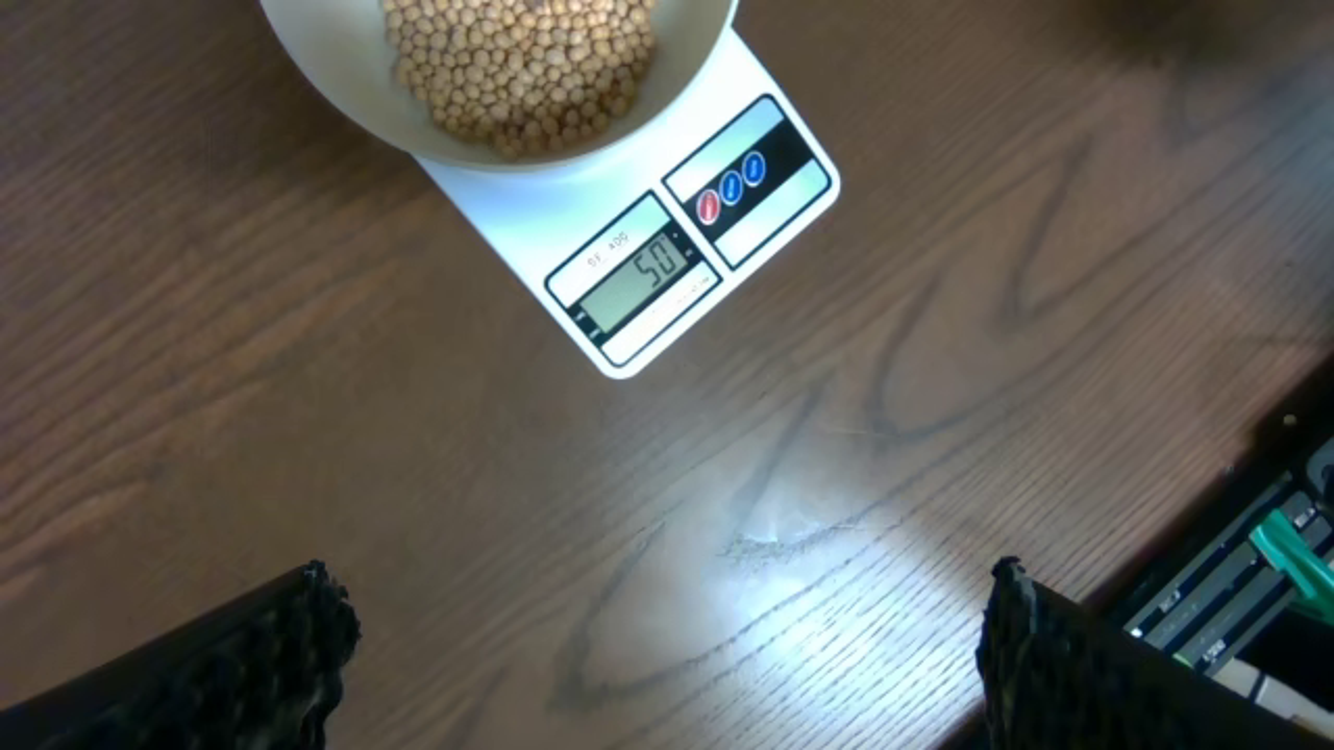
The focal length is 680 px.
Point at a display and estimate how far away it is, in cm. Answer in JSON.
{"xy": [655, 263], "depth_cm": 32.1}
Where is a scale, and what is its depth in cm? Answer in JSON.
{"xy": [659, 219], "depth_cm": 31.8}
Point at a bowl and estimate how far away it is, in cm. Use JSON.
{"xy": [344, 53], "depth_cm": 25.3}
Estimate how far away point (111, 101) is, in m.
0.307
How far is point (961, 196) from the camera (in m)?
0.354
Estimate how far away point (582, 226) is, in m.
0.313
